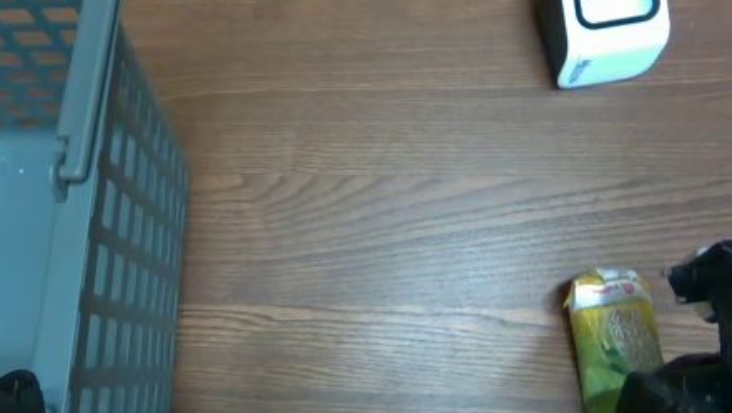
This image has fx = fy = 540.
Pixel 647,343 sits 42.8 centimetres from the camera.
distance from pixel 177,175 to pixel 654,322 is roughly 40.1 centimetres
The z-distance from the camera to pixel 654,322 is 44.3 centimetres.
